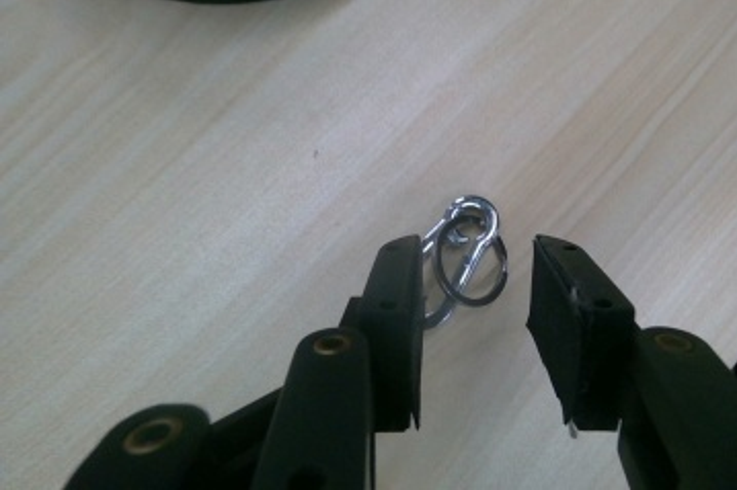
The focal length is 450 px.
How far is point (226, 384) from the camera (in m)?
0.141
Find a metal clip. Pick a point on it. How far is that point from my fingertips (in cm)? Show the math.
Where the fingertips would meet: pixel (473, 273), depth ≈ 11.4 cm
Metal clip: pixel (469, 210), depth ≈ 15.2 cm
Ahead = object depth - fingertip depth = 15.2 - 11.4 = 3.8 cm
Right of the fingertips ≈ 0.2 cm
Down from the fingertips ≈ -1.9 cm
Total distance = sqrt(ahead^2 + right^2 + down^2) = sqrt(3.8^2 + 0.2^2 + (-1.9)^2) = 4.3 cm
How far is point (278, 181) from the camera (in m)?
0.145
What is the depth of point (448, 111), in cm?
15.4
